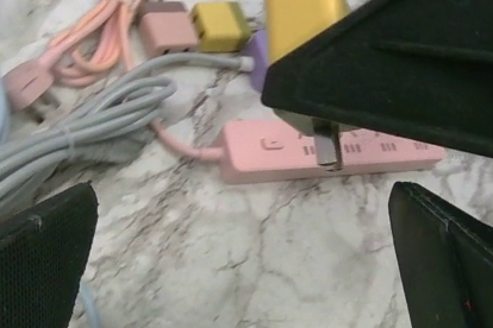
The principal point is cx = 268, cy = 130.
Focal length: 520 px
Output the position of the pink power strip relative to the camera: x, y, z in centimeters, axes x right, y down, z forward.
(0.0, 1.8, 40.0)
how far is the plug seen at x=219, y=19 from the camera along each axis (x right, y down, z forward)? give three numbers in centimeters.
(-4.2, -9.7, 45.3)
